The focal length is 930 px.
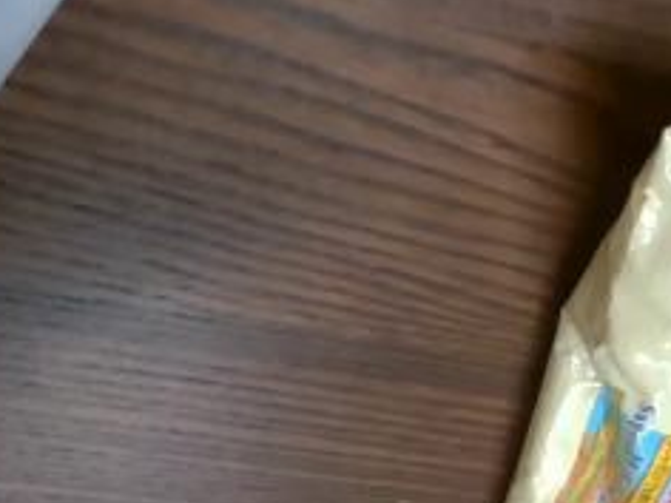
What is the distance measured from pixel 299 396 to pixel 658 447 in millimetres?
84

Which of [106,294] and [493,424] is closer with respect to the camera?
[106,294]

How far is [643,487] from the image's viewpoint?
0.714ft

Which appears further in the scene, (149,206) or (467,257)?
(467,257)

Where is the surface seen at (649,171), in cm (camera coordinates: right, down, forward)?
(6.0, -1.5, 17.4)

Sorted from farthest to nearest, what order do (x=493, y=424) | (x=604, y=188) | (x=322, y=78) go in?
1. (x=493, y=424)
2. (x=604, y=188)
3. (x=322, y=78)

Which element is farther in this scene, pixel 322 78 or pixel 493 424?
pixel 493 424

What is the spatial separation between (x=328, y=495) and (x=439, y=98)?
105 millimetres

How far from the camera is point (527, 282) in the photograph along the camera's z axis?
21.5cm

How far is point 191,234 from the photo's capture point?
19.0cm

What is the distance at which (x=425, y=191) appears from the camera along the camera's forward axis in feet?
0.65

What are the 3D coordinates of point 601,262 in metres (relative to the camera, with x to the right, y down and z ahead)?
(0.057, 0.002, 0.196)

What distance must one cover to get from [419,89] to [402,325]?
5.6 cm

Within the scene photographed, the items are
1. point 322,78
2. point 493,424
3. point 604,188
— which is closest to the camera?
point 322,78

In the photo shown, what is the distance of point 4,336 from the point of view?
192 millimetres

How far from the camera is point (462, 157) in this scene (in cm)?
19.5

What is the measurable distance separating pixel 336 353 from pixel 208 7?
0.08 meters

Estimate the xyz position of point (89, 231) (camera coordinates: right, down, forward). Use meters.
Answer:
(-0.048, -0.004, 0.185)

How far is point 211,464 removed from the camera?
0.720 feet

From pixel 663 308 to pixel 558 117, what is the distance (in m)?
0.05

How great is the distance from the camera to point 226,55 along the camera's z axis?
6.87 inches

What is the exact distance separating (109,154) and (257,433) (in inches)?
3.03

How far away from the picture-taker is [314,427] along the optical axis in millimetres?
221
